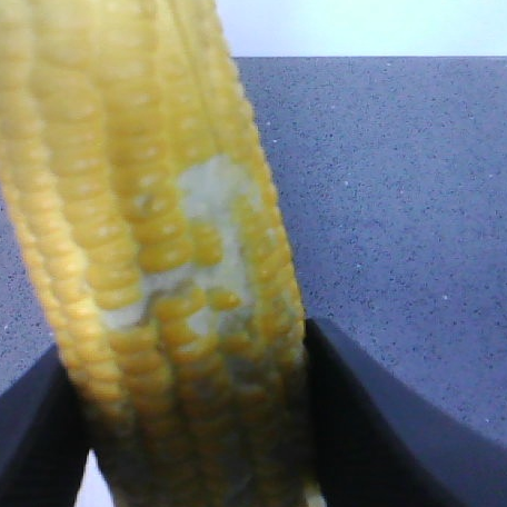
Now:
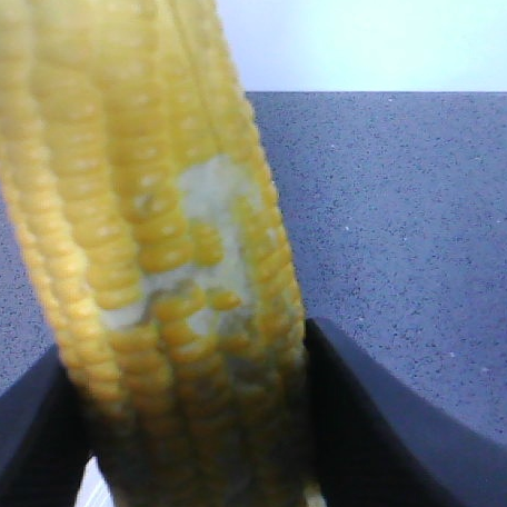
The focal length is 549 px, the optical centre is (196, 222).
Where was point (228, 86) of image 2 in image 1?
moved
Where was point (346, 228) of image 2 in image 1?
[345, 183]
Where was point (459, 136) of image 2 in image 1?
[454, 97]
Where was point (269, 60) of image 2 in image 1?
[272, 25]
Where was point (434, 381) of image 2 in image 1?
[427, 321]
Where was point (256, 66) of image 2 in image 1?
[259, 31]
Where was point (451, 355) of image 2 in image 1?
[444, 297]
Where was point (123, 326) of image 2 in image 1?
moved
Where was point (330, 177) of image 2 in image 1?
[330, 136]
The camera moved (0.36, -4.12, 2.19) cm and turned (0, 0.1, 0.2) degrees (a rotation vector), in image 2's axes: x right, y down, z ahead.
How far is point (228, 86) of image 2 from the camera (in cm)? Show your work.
In image 1: it moved, so can't triangulate
Depth by eye ≈ 8.8 cm
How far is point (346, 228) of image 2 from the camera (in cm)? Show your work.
In image 1: (345, 183)
Lens distortion: small
With the camera's turn undone = (345, 183) rotated by (0, -0.1, -0.2) degrees = (344, 183)
Parallax in y = 183 - 228 = -45 px
Pixels from centre = 183 - 222 = -39 px
Depth = (focal length * move down - pixels from centre * move ahead) / parallax = (549 * (-4.12) - (-39) * 2.19) / (-45) = (-2261.88 - (-85.41)) / (-45) = -2176.47 / (-45) = 48.4 cm
